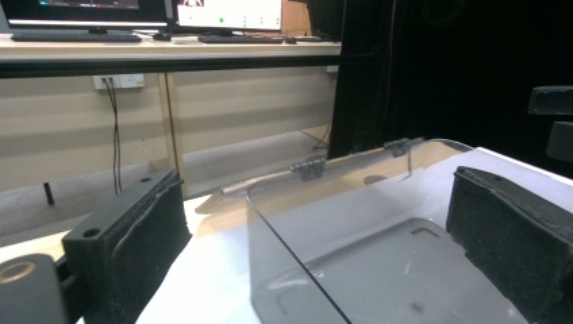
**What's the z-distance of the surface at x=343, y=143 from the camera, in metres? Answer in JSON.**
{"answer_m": 1.508}

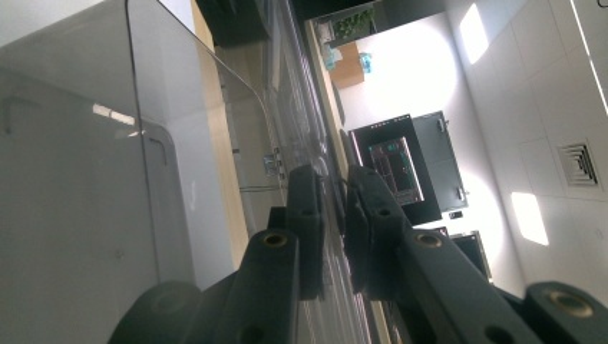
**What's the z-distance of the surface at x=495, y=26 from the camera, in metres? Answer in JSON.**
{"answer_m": 3.214}

